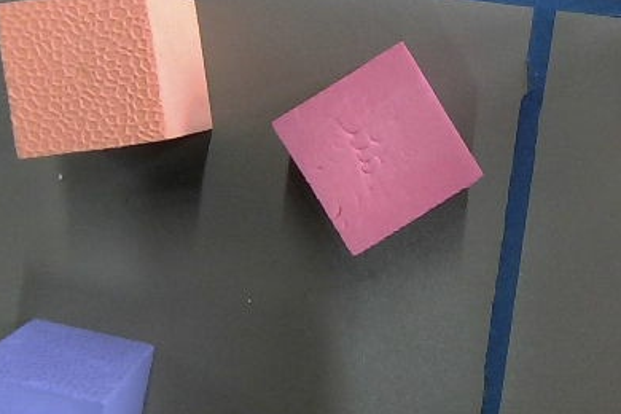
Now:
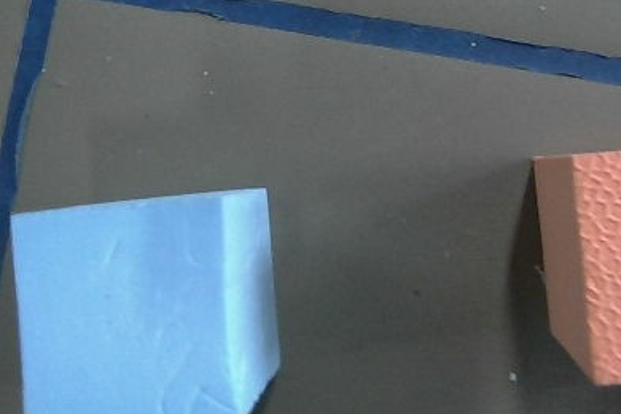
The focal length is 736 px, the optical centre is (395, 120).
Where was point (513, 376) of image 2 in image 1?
[60, 176]
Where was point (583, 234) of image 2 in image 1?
[4, 59]
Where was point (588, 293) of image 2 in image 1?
[10, 99]
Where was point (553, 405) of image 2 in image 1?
[91, 196]
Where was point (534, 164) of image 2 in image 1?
hidden
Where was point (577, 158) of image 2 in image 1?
out of view
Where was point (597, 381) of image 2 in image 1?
[19, 156]
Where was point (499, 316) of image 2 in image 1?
hidden
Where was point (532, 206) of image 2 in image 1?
hidden
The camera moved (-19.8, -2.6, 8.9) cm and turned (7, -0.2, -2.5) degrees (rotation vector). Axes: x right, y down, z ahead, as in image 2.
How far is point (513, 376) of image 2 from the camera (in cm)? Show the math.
Same point in image 1: (60, 176)
Lens distortion: small
Corrected for the turn = (60, 176) rotated by (-7, 0.2, 2.5) degrees = (54, 253)
Parallax in x = 54 - 513 = -459 px
Pixels from centre = 54 - 395 = -341 px
Depth = (focal length × move right - pixels from centre × move ahead) / parallax = (736 × (-19.8) - (-341) × 8.9) / (-459) = (-14572.8 - (-3034.9)) / (-459) = -11537.9 / (-459) = 25.1 cm
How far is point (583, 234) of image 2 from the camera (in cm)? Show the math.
Same point in image 1: (4, 59)
Lens distortion: small
Corrected for the turn = (4, 59) rotated by (-7, 0.2, 2.5) degrees = (10, 132)
Parallax in x = 10 - 583 = -573 px
Pixels from centre = 10 - 395 = -385 px
Depth = (focal length × move right - pixels from centre × move ahead) / parallax = (736 × (-19.8) - (-385) × 8.9) / (-573) = (-14572.8 - (-3426.5)) / (-573) = -11146.3 / (-573) = 19.5 cm
